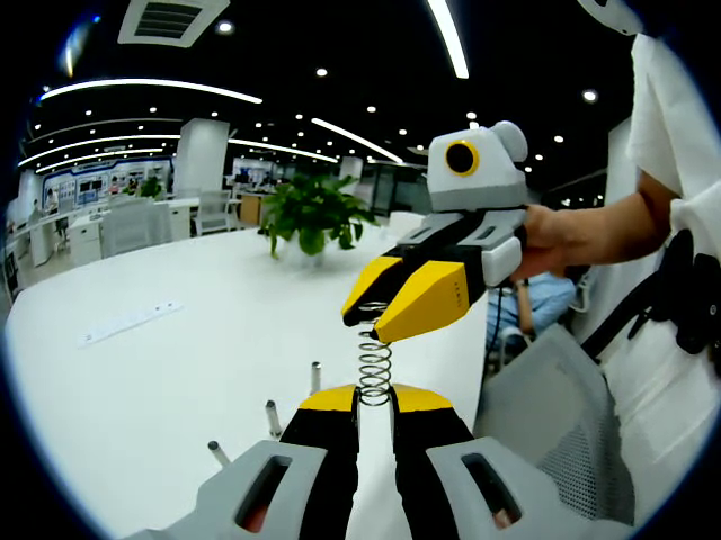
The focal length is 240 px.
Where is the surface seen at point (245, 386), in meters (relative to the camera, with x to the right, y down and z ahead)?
(-0.173, 0.156, 0.273)

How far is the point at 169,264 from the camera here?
0.577 metres

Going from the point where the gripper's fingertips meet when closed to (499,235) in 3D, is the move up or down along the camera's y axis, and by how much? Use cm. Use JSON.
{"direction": "up", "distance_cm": 8.1}

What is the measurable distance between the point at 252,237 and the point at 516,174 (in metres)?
1.087

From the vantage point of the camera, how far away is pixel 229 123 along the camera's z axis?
4.205 metres

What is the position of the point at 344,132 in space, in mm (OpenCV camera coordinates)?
(-603, -3436, 5014)

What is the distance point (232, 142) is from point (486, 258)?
673.2cm

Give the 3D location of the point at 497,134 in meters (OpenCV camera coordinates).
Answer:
(0.099, -0.109, 0.142)

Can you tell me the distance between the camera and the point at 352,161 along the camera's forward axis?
18.112ft

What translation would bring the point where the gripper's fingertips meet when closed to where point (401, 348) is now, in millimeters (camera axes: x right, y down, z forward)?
(57, 79, 311)

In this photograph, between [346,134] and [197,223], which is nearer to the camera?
[197,223]

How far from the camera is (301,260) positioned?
0.720 m

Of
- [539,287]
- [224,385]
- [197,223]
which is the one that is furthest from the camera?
[197,223]

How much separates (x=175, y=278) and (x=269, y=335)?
1.293 ft

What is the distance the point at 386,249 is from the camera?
1.138 meters

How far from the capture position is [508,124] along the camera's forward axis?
0.451ft

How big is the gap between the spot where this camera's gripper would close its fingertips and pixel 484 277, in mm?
81

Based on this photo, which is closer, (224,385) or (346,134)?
(224,385)

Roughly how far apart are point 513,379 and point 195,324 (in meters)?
0.562

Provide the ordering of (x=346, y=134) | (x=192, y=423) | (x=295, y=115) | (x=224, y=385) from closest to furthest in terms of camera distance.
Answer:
(x=192, y=423) < (x=224, y=385) < (x=295, y=115) < (x=346, y=134)

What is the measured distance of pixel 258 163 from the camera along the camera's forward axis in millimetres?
5353

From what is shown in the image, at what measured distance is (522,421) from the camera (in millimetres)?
215

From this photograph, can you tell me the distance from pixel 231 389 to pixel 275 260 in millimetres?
562

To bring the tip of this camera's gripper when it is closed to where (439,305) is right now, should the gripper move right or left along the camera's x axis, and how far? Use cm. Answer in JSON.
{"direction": "right", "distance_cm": 2.8}

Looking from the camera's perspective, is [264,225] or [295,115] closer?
[264,225]

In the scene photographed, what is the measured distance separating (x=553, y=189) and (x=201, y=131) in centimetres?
815.6

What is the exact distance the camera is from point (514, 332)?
87.8 cm
